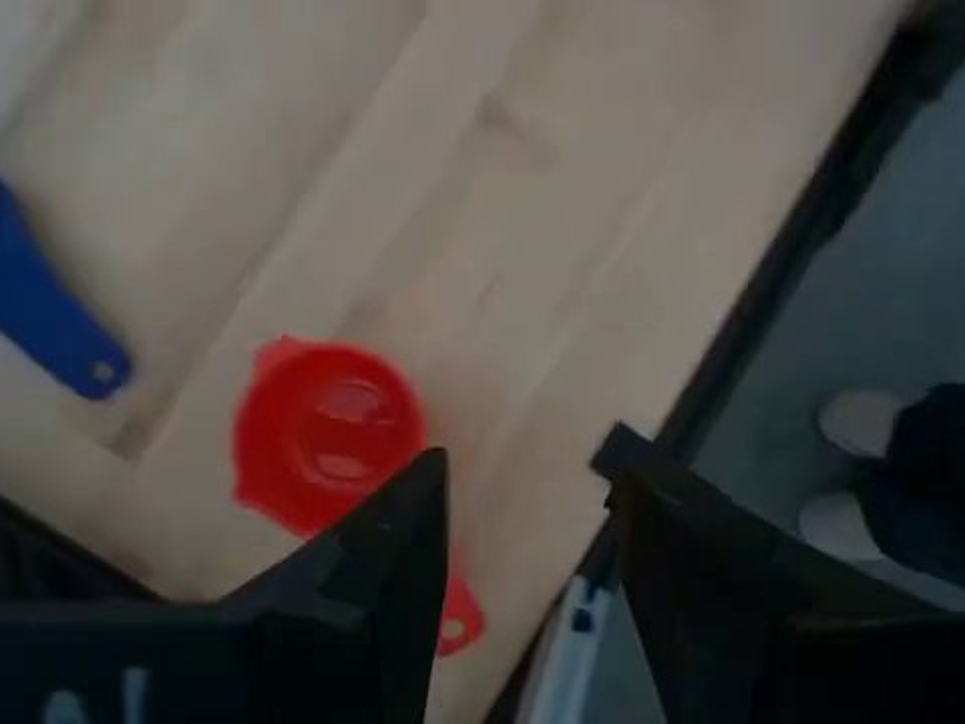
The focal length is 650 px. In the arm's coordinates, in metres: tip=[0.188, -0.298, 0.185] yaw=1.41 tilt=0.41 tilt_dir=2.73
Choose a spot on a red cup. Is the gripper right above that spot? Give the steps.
Red cup: at (326, 427)
Spot straight below the gripper: (458, 430)
Error right in the image ≈ -0.060 m
Error up in the image ≈ 0.001 m
Image right, in the arm's axes = (cos(yaw), sin(yaw)) = (cos(1.41), sin(1.41)) = (0.160, 0.987)
Image up, in the arm's axes = (-sin(yaw), cos(yaw)) = (-0.987, 0.160)
Move = error right × image right + error up × image up = -0.060 × (0.160, 0.987) + 0.001 × (-0.987, 0.160) = (-0.011, -0.059) m
Target = tip + move = (0.188, -0.298) + (-0.011, -0.059) = (0.177, -0.357) m
Distance to move = √((-0.011)² + (-0.059)²) = 0.060 m
Lined up (within 0.02 m)? 0.060 ≥ 0.02, so no
